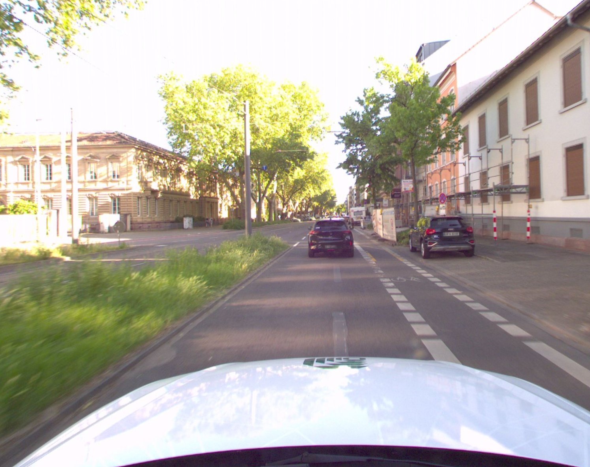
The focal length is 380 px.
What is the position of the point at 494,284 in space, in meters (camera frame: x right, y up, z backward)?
(4.36, -1.10, -8.05)

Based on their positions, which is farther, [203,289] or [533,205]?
[533,205]

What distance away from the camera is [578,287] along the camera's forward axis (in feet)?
23.8

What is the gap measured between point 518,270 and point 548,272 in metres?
0.73

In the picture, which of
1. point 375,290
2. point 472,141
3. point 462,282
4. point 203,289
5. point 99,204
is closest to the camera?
point 203,289

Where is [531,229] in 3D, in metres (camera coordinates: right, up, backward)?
(9.86, 0.17, -15.12)

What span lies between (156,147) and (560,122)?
5840 cm

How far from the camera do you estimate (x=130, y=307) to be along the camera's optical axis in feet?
18.9

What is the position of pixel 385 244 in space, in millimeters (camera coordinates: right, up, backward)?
(4796, -569, -19842)

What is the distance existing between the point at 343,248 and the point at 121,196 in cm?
4040

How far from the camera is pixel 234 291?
8040mm

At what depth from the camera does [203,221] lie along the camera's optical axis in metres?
62.5

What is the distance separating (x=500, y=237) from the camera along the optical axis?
18505 mm

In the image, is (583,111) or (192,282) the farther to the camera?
(583,111)

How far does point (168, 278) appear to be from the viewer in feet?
23.7

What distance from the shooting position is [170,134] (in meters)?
47.2

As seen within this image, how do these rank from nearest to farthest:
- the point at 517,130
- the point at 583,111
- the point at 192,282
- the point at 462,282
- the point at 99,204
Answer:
the point at 192,282, the point at 462,282, the point at 583,111, the point at 517,130, the point at 99,204

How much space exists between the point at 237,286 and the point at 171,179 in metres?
53.5

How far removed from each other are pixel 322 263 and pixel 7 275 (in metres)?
9.12

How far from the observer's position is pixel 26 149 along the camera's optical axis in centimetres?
4799

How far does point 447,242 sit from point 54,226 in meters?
34.2

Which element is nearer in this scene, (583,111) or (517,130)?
(583,111)

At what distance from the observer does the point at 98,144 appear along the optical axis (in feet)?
153
